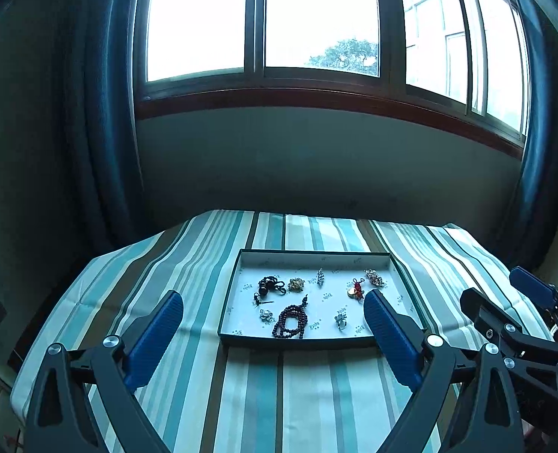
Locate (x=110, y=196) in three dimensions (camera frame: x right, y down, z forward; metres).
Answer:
(-0.607, -0.111, 0.665)

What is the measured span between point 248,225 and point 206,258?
0.181 meters

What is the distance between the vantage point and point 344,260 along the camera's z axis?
47.7 cm

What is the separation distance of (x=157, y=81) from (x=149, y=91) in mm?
57

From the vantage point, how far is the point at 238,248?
1.836 feet

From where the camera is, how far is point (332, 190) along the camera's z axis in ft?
2.970

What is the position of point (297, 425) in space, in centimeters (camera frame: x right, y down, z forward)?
(2.5, 24.8, 20.7)

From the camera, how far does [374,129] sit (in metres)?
0.769

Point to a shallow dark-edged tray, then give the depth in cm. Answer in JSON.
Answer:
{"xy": [233, 276], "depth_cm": 40.7}

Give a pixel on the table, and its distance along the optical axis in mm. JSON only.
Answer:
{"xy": [293, 400], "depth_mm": 239}

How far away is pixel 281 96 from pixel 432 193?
77.1cm

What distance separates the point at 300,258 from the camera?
0.477 m

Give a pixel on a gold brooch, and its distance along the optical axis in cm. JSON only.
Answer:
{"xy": [297, 285], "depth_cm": 42.0}

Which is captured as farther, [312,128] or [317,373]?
[312,128]

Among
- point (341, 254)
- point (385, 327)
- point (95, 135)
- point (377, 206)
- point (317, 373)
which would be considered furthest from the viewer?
point (377, 206)

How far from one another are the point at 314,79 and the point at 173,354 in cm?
97.3

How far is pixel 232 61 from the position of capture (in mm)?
758

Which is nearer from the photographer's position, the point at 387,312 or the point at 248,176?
the point at 387,312

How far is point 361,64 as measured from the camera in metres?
0.772

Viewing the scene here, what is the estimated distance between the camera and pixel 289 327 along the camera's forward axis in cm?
34.7

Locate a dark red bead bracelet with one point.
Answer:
(291, 322)
